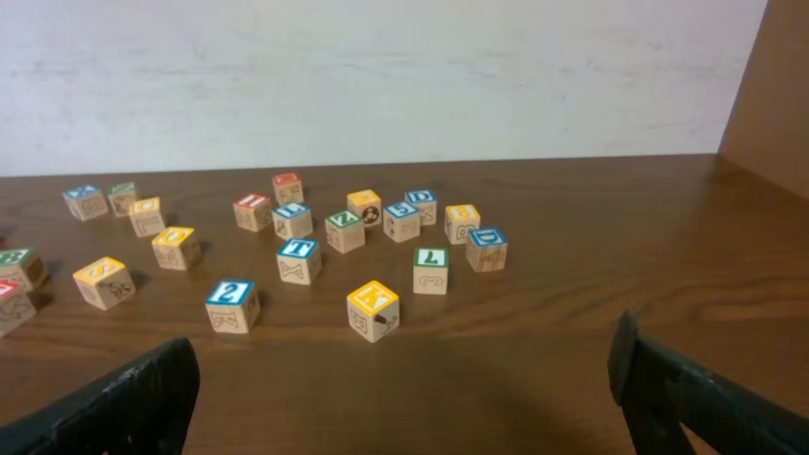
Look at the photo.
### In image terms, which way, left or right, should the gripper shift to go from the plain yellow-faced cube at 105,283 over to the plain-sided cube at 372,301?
Right

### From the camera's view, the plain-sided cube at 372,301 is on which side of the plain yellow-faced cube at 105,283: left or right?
Right

